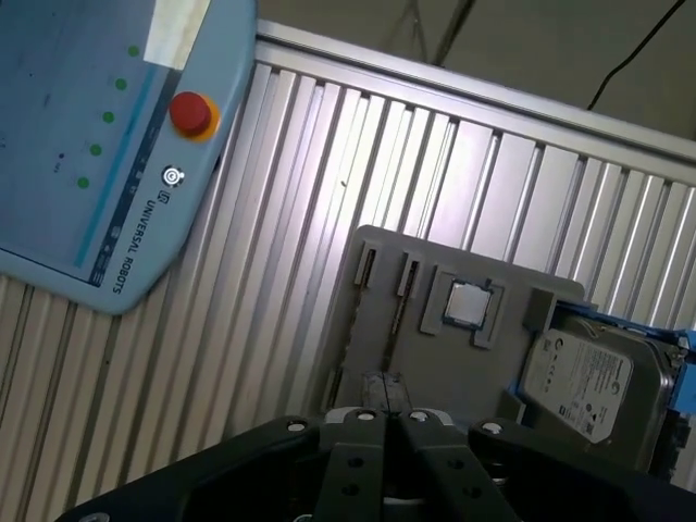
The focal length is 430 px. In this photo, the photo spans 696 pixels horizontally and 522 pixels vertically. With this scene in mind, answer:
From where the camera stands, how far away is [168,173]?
33.4 centimetres

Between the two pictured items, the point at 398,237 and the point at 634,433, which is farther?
the point at 398,237

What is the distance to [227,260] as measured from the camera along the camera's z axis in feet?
1.232

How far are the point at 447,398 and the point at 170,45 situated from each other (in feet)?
1.210

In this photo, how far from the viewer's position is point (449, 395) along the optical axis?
0.374m

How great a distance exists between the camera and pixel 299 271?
374mm

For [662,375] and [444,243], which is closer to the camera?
[662,375]

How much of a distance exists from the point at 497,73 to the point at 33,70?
1.004 meters

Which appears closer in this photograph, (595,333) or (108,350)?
(595,333)

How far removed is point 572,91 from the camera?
1065 mm

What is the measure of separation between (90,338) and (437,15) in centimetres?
107.6

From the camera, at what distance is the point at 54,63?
333 mm

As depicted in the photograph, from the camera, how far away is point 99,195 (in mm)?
340

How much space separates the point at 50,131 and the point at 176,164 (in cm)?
10.5

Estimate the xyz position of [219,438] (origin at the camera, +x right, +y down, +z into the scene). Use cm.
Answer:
(-11.5, 15.3, 37.8)

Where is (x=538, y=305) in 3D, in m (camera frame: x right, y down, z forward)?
(0.157, 0.032, 0.353)

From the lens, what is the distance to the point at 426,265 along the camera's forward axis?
36.6 centimetres

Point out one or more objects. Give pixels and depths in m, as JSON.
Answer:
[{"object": "grey parts fixture", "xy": [457, 374], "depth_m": 0.373}, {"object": "bench", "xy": [284, 197], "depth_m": 0.372}, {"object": "ram", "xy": [393, 331], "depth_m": 0.364}]
